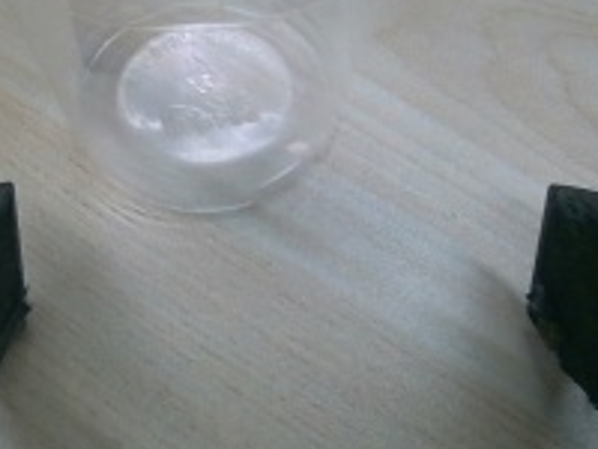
| the spot at pixel (342, 408) observed depth | 9.9 cm |
| measured depth of the spot at pixel (584, 46) | 13.4 cm |
| nearer item, the spot at pixel (530, 13) vs the spot at pixel (70, 417) | the spot at pixel (70, 417) |
